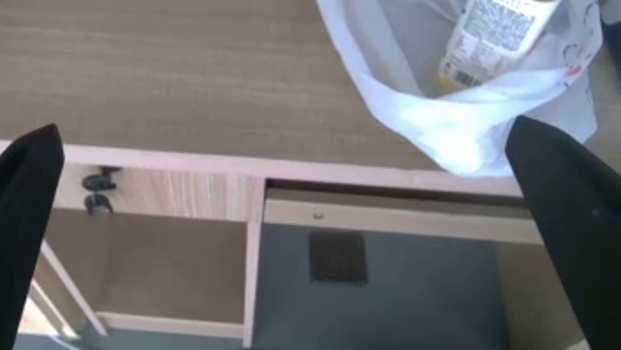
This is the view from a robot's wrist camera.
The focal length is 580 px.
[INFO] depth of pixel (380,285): 1196 mm.
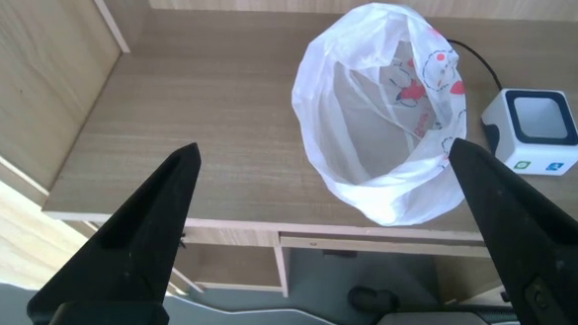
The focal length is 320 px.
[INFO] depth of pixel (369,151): 482 mm.
